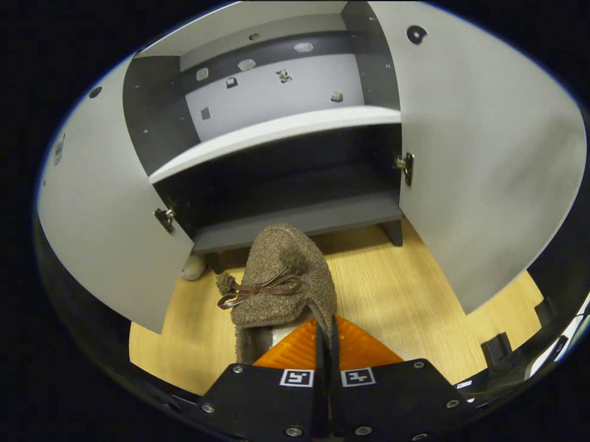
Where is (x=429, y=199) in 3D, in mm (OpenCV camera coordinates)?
(191, -38, 231)

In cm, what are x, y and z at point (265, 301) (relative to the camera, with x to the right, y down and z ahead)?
(-2.3, 6.7, 13.2)

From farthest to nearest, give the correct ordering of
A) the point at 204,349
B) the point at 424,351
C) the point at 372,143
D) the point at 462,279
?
the point at 372,143 → the point at 204,349 → the point at 424,351 → the point at 462,279

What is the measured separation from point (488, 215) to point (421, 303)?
28.3cm

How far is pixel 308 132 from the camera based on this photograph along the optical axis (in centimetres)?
25.7

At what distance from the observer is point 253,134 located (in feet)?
0.949

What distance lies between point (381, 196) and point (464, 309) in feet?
1.051

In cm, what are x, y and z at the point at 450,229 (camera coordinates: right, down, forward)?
(19.6, 1.1, 19.1)

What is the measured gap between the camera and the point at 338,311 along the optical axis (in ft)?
1.151

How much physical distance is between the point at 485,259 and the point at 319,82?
57.0 centimetres

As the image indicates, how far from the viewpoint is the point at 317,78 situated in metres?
0.394

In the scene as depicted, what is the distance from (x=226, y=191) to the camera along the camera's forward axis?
0.630 meters

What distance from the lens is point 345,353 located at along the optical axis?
0.082 meters

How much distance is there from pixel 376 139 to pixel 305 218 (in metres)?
0.301

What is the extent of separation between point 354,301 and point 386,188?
0.306 m

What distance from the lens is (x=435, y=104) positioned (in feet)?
0.459

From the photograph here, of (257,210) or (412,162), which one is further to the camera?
(257,210)

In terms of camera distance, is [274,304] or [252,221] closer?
[274,304]

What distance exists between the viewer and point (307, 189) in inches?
19.94

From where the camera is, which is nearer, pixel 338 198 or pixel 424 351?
pixel 424 351

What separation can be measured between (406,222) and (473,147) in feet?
1.382

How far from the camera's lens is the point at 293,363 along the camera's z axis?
0.075 meters

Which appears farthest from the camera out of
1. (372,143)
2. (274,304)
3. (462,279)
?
(372,143)
